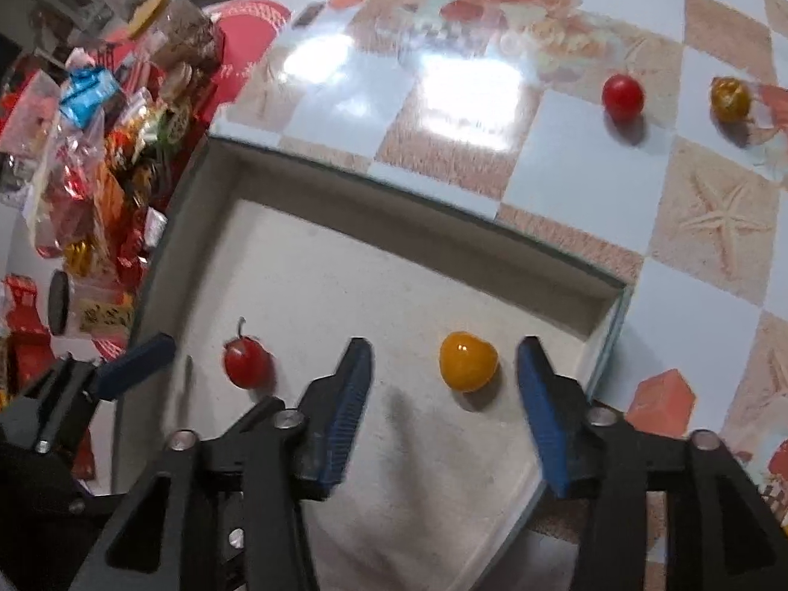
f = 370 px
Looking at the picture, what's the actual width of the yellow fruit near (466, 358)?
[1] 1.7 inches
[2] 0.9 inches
[2]
